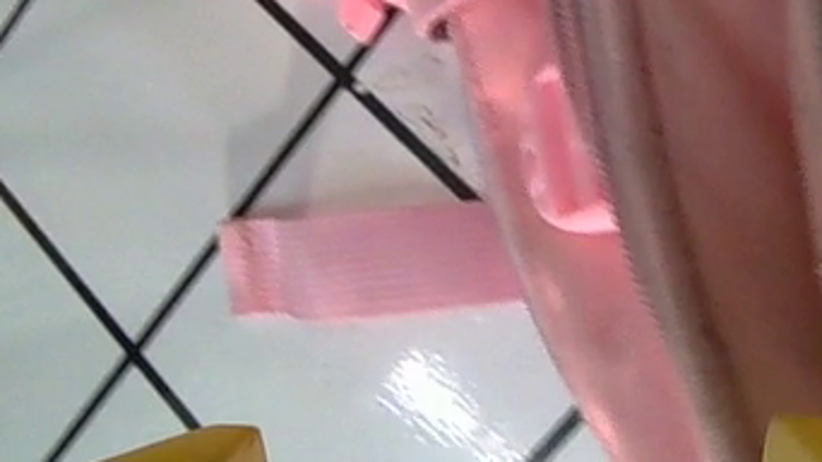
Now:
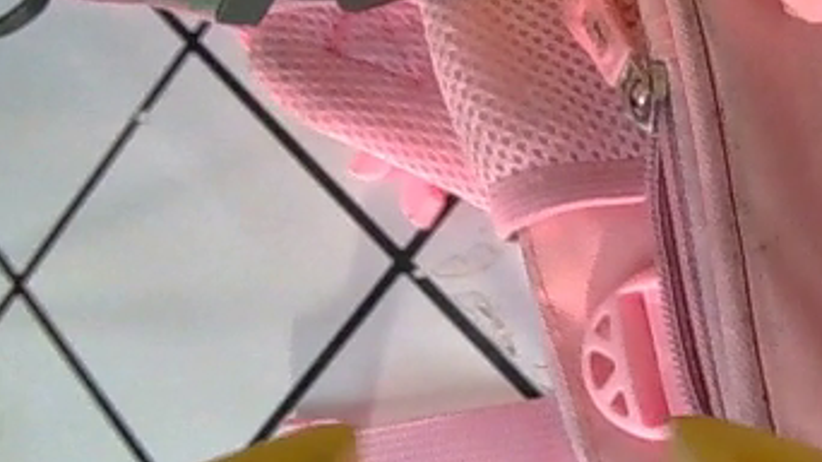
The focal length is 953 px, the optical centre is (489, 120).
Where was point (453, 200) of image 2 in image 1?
[393, 12]
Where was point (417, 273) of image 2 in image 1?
[358, 87]
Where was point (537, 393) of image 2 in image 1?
[474, 196]
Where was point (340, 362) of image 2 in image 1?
[280, 180]
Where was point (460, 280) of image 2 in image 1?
[402, 93]
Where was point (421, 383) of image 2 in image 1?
[363, 197]
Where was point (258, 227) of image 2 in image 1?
[193, 48]
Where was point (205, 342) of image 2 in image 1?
[141, 168]
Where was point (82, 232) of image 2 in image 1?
[11, 63]
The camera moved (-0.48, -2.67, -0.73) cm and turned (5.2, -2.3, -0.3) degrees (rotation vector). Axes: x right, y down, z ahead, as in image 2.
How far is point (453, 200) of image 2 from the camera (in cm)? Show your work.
Same point in image 1: (393, 12)
Lens distortion: small
Without the rotation = (393, 12) rotated by (-5.2, 2.3, 0.3) degrees = (432, 99)
Shift in y = 99 - 200 = -101 px
Pixels from centre = 99 - 120 = -21 px
Depth = (focal length * move down - pixels from centre * move ahead) / shift = (953 * (-2.67) - (-21) * (-0.73)) / (-101) = (-2544.51 - 15.33) / (-101) = -2559.84 / (-101) = 25.3 cm
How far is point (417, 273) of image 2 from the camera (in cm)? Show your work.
Same point in image 1: (358, 87)
Lens distortion: small
Without the rotation = (358, 87) rotated by (-5.2, 2.3, 0.3) degrees = (397, 173)
Shift in y = 173 - 273 = -100 px
Pixels from centre = 173 - 120 = 53 px
Depth = (focal length * move down - pixels from centre * move ahead) / shift = (953 * (-2.67) - 53 * (-0.73)) / (-100) = (-2544.51 - (-38.69)) / (-100) = -2505.82 / (-100) = 25.1 cm
